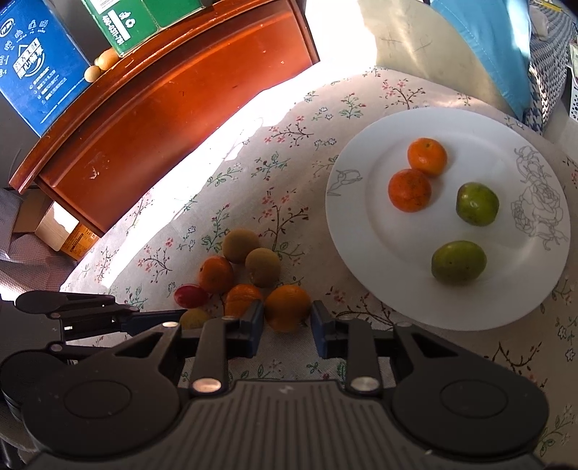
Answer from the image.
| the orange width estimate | 1 inch |
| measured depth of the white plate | 7 inches |
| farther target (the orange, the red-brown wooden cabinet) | The red-brown wooden cabinet |
